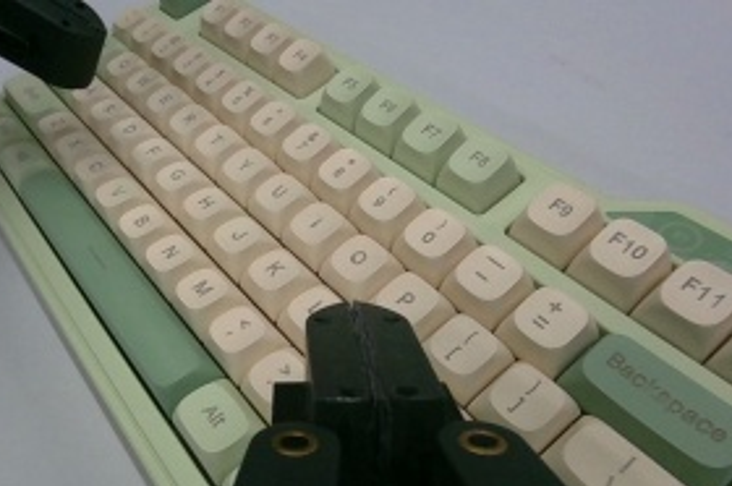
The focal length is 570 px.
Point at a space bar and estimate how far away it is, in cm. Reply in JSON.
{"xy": [173, 364], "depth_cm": 14.8}
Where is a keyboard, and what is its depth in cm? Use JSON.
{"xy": [239, 189], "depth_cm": 18.4}
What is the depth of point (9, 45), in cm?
17.4
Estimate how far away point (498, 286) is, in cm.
14.0
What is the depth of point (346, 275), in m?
0.154
